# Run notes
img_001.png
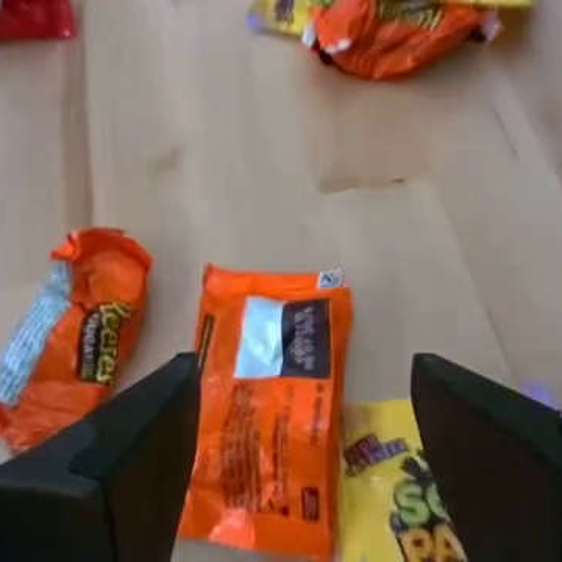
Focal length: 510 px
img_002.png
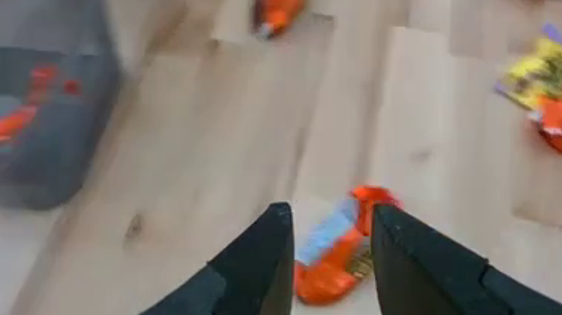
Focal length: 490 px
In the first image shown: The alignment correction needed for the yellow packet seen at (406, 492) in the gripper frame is 3 centimeters to the right and 4 centimeters down.
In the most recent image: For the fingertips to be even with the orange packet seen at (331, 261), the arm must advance 12 centimeters.
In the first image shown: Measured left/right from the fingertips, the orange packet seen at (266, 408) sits 1 centimeter to the left.
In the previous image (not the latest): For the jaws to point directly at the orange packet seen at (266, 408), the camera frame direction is down.
